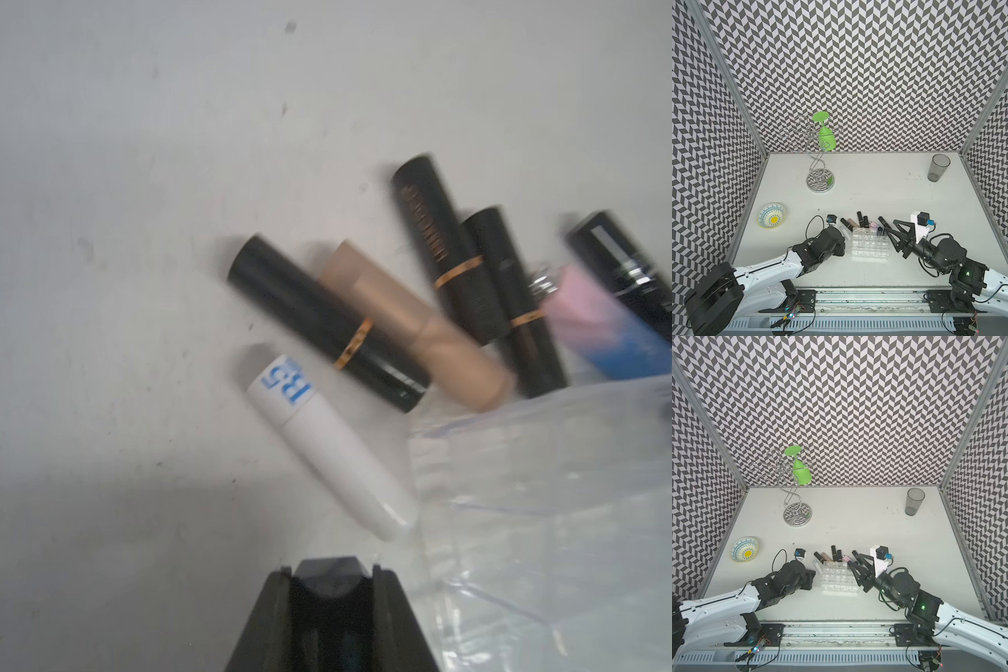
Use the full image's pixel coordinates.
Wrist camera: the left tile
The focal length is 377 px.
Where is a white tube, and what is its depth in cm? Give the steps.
Pixel: (324, 449)
Edges: (261, 369), (408, 531)
Apparent size = sqrt((408 - 261)^2 + (531 - 369)^2) = 219 px
Real size ≈ 7.1 cm
Depth = focal length * real size / apparent size = 377 * 7.1 / 219 = 12.2 cm
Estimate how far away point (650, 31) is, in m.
0.285
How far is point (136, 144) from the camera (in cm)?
15.0
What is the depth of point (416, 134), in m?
0.193
